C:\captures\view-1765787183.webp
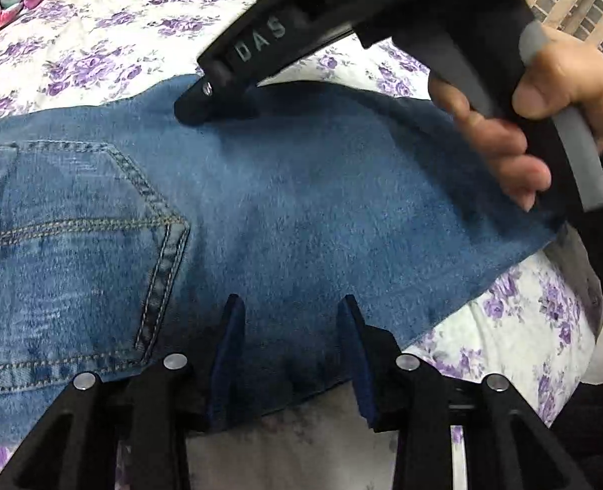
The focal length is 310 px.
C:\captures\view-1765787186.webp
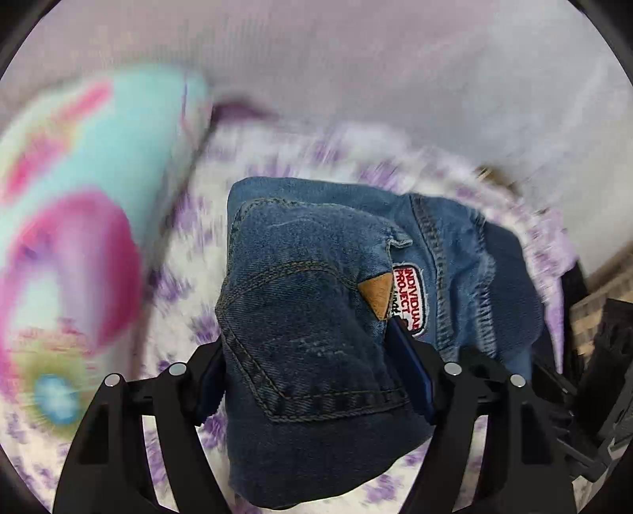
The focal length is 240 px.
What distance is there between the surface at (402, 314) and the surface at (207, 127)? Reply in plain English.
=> roughly 0.343 metres
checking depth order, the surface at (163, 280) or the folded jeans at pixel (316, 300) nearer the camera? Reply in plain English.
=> Pretty sure it's the folded jeans at pixel (316, 300).
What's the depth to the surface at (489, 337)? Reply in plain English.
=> Approximately 0.115 metres.
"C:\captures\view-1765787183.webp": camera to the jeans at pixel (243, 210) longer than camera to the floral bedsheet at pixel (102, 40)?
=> Nope.
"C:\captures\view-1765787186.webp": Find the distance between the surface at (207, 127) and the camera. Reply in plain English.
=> Somewhere near 0.291 metres.
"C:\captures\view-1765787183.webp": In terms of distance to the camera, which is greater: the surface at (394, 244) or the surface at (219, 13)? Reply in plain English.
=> It's the surface at (219, 13).
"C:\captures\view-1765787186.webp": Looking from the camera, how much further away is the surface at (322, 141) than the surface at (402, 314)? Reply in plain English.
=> Approximately 0.195 metres.
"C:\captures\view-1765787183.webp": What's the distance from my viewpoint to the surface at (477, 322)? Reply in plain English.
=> Close to 0.150 metres.
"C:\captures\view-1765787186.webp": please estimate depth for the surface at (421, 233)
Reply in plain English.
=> That's 0.137 metres.
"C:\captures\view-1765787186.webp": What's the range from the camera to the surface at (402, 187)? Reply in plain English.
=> Around 0.320 metres.
